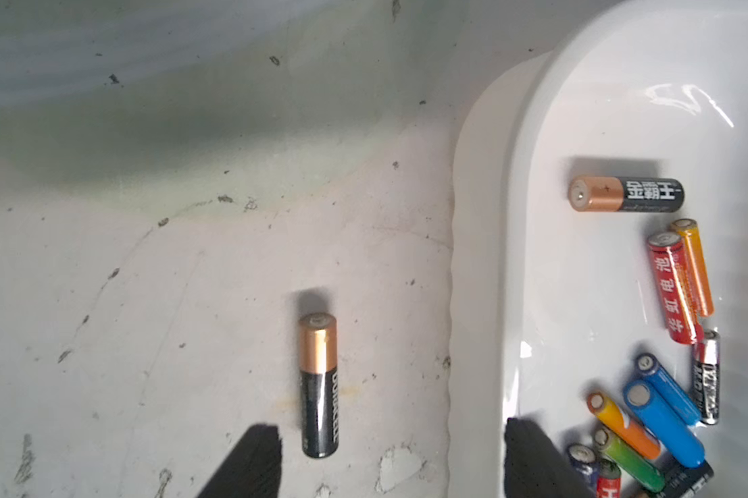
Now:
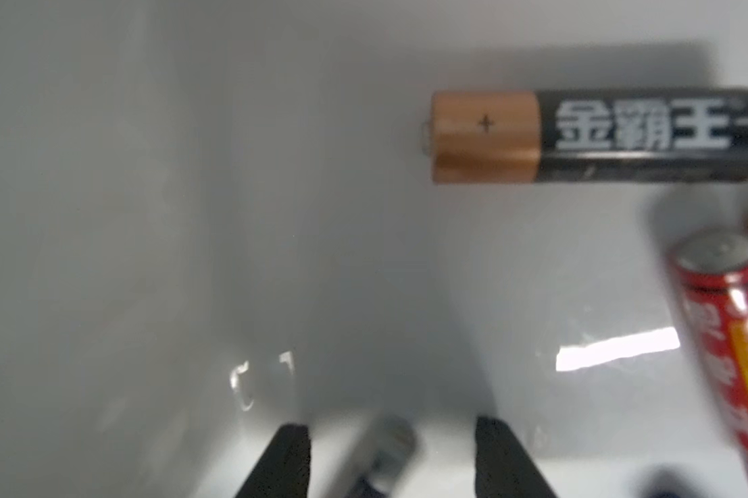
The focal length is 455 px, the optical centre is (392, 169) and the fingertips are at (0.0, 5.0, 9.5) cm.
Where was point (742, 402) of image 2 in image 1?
[674, 297]
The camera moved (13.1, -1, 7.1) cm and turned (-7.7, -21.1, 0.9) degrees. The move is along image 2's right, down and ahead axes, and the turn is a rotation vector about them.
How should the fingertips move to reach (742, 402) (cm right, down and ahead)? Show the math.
In image 1: (674, 297)
Lens distortion: small
With the camera's turn undone = (674, 297) rotated by (7.7, 21.1, -0.9) degrees = (977, 262)
Shift in x = 977 - 742 = 235 px
Pixels from centre = 977 - 392 = 585 px
Depth = (focal length · move right - pixels from centre · move ahead) / shift = (455 · 13.1 - 585 · 7.1) / 235 = (5960.5 - 4153.5) / 235 = 1807 / 235 = 7.7 cm
Right of the camera ≈ 6.0 cm
Down from the camera ≈ 3.7 cm
From the fingertips = (right, down, depth) - fingertips = (6.0, 3.7, 7.7) - (0.0, 5.0, 9.5) = (6.0, -1.3, -1.8) cm
Between the fingers? no
